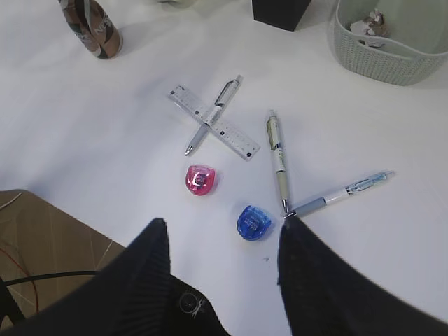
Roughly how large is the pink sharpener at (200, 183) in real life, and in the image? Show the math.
Physical span ≈ 4.1 cm
Edges: (200, 165), (200, 194)
Apparent span = 194 − 165 = 29 px
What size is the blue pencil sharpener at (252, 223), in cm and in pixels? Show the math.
Physical span ≈ 4.4 cm
Edges: (243, 237), (262, 210)
Apparent span = √((262 − 243)² + (237 − 210)²) = 33 px
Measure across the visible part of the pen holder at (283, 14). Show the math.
Physical span ≈ 7.5 cm
Edges: (254, 15), (302, 15)
Apparent span = 302 − 254 = 48 px
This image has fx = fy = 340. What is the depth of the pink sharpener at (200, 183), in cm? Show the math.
Depth = focal length × physical span ÷ apparent span = 340 × 4.1 ÷ 29 = 48.1 cm
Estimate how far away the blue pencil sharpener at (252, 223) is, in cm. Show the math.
Depth = focal length × physical span ÷ apparent span = 340 × 4.4 ÷ 33 = 45.3 cm
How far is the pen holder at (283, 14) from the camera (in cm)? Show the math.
Depth = focal length × physical span ÷ apparent span = 340 × 7.5 ÷ 48 = 53.1 cm
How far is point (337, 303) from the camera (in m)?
0.069
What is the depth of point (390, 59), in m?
0.426
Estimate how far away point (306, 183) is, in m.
0.456
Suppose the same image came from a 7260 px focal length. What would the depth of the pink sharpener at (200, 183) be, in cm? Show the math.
Depth = focal length × physical span ÷ apparent span = 7260 × 4.1 ÷ 29 = 1026.4 cm
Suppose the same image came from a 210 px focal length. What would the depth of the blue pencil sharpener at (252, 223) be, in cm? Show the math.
Depth = focal length × physical span ÷ apparent span = 210 × 4.4 ÷ 33 = 28.0 cm
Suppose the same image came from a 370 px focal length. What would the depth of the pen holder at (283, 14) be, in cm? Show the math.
Depth = focal length × physical span ÷ apparent span = 370 × 7.5 ÷ 48 = 57.8 cm
